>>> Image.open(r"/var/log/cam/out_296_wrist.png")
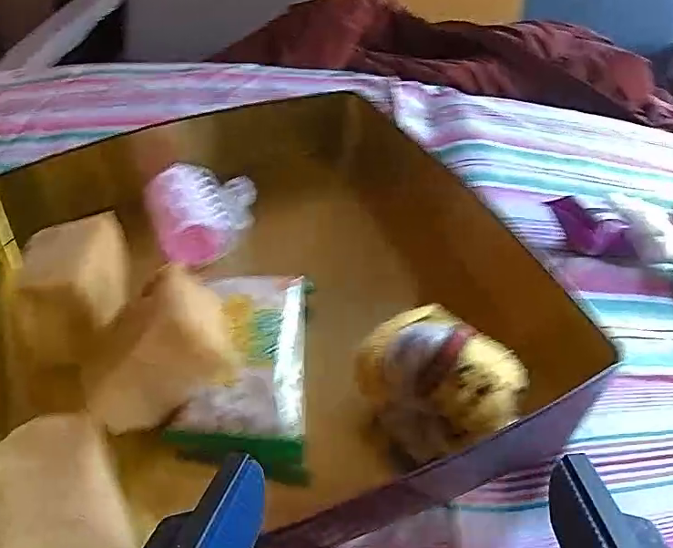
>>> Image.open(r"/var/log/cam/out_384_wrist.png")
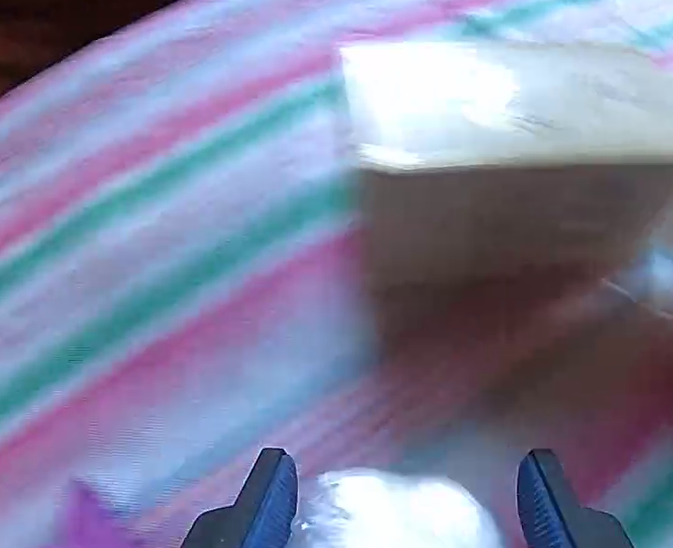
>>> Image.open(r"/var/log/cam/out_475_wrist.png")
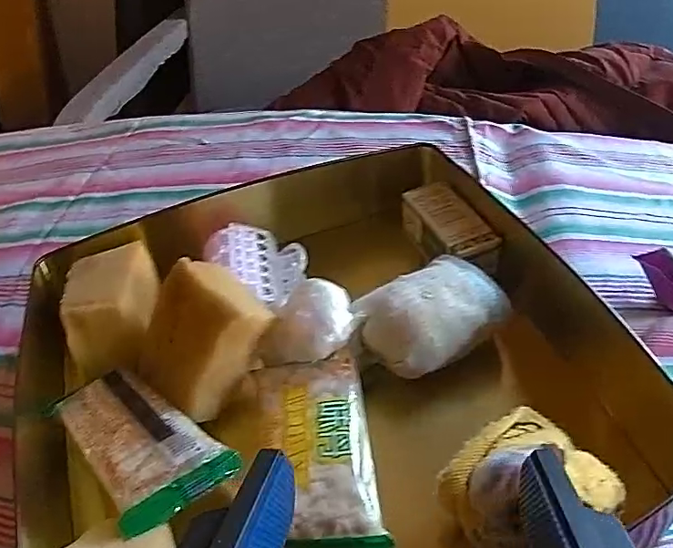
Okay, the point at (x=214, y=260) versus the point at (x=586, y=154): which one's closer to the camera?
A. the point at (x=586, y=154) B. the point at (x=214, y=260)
B

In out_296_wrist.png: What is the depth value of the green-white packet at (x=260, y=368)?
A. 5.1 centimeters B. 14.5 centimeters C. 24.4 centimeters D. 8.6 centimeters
C

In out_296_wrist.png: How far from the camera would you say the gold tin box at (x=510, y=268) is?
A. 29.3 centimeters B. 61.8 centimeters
A

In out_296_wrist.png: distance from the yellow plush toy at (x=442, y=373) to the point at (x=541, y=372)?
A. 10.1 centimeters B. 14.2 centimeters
A

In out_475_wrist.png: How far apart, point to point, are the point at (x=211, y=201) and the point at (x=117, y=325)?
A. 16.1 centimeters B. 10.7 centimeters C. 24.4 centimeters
B

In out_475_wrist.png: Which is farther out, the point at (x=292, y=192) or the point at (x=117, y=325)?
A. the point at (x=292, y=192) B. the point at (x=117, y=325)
A

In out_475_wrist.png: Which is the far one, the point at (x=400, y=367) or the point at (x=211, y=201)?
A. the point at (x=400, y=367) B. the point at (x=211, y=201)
B

